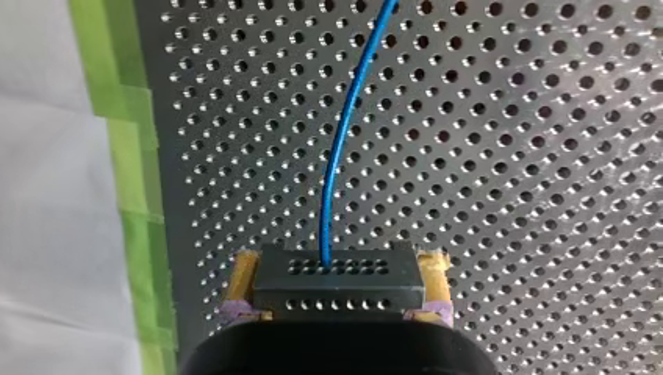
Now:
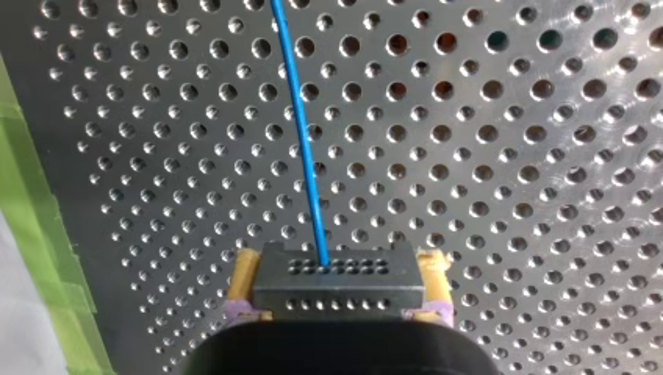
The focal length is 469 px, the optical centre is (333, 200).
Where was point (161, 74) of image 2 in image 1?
[262, 209]
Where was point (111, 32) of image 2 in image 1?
[236, 184]
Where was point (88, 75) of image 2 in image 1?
[214, 205]
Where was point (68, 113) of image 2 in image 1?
[194, 223]
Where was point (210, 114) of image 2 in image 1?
[288, 234]
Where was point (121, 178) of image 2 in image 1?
[220, 264]
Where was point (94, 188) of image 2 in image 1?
[200, 268]
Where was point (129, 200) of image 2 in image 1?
[222, 278]
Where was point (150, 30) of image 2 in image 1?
[260, 187]
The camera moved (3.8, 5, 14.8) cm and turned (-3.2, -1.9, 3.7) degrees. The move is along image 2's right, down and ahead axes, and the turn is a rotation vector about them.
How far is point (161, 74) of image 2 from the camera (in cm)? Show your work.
Same point in image 1: (262, 209)
Lens distortion: small
Corrected for the turn = (262, 209) rotated by (3.2, 1.9, -3.7) degrees = (278, 187)
Shift in x = 278 − 161 = 117 px
Pixels from centre = 278 − 333 = -55 px
Depth = (focal length × move right − pixels from centre × move ahead) ÷ shift = (469 × 3.8 − (-55) × 14.8) ÷ 117 = (1782.2 − (-814)) ÷ 117 = 2596.2 ÷ 117 = 22.2 cm
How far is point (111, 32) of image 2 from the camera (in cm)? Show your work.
Same point in image 1: (236, 184)
Lens distortion: small
Corrected for the turn = (236, 184) rotated by (3.2, 1.9, -3.7) degrees = (250, 164)
Shift in x = 250 − 111 = 139 px
Pixels from centre = 250 − 333 = -83 px
Depth = (focal length × move right − pixels from centre × move ahead) ÷ shift = (469 × 3.8 − (-83) × 14.8) ÷ 139 = (1782.2 − (-1228.4)) ÷ 139 = 3010.6 ÷ 139 = 21.7 cm
